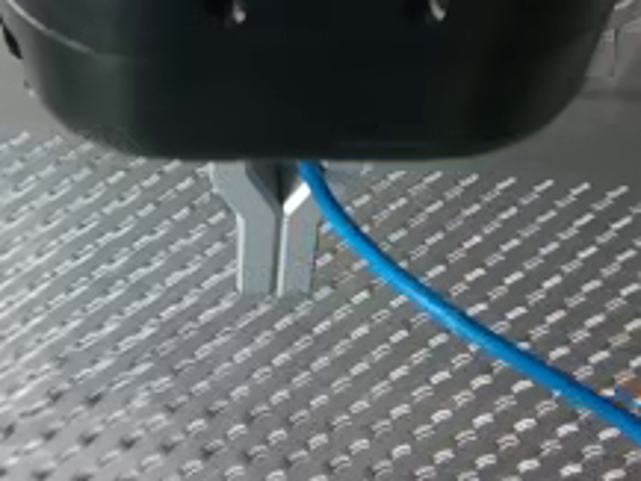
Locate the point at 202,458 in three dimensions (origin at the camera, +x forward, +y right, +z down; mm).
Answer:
(436, -58, 107)

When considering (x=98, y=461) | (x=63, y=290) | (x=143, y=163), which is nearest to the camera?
(x=98, y=461)

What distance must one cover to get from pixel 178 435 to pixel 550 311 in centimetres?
20.4

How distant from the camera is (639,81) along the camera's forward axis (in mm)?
565

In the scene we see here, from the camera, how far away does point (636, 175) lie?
53.3 cm

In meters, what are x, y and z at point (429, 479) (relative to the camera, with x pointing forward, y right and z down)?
(0.443, 0.052, 0.115)

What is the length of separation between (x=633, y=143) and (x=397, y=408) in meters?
0.216

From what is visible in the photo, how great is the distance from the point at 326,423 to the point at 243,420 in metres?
0.041

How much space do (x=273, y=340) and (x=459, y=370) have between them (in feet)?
0.312

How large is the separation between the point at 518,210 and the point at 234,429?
0.200 metres

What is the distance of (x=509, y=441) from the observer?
45.6cm

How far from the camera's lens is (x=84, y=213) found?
1.605 feet

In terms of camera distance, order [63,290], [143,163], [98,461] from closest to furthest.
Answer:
[98,461] → [63,290] → [143,163]

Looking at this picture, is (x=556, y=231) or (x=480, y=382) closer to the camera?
(x=480, y=382)

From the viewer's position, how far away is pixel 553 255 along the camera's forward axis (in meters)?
0.504

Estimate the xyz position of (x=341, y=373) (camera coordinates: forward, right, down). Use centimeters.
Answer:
(46.2, 1.0, 6.8)

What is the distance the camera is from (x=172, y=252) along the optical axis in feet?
1.586

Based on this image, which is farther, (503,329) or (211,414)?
(503,329)

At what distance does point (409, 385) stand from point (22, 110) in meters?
0.273

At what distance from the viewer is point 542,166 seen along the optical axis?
1.740ft

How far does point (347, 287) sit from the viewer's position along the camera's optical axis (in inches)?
19.06

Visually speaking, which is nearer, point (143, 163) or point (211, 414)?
point (211, 414)

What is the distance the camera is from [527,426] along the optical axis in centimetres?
46.0
